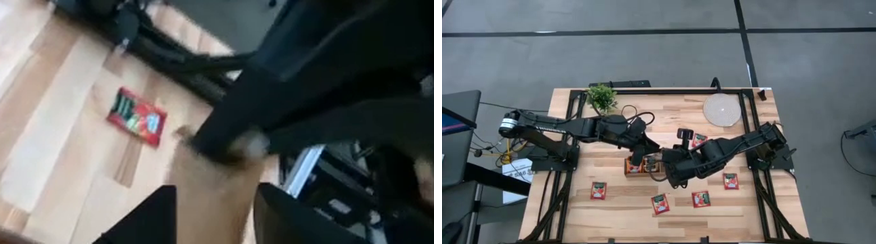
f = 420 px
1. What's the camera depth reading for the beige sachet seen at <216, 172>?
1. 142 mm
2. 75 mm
1.
